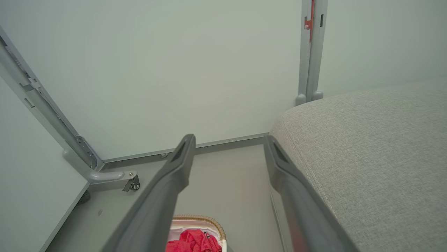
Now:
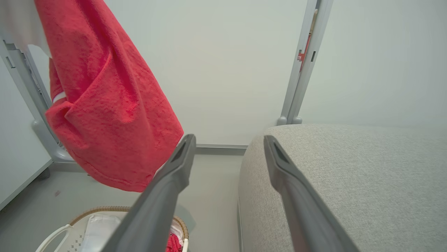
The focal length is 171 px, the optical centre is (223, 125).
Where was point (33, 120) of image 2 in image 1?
[63, 150]
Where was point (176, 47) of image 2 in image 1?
[175, 49]
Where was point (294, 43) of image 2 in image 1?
[298, 11]
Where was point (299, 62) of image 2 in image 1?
[308, 30]
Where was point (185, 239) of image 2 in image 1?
[223, 240]
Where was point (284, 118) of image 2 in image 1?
[302, 95]
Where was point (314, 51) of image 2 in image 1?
[321, 14]
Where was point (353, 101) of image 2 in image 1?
[378, 59]
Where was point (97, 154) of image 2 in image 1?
moved
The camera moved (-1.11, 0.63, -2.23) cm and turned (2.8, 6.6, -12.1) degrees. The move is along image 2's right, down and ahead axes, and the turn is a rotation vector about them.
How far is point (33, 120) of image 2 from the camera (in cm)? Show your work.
In image 1: (63, 150)
Lens distortion: too large to triangulate
Estimated depth ≈ 57.9 cm
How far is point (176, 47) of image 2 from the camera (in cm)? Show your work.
In image 1: (175, 49)
Lens distortion: small
Without the rotation = (175, 49) rotated by (-2.8, -6.6, 12.1) degrees = (171, 46)
Shift in x = 171 − 176 = -5 px, too small to triangulate
Estimated depth ≈ 59.5 cm
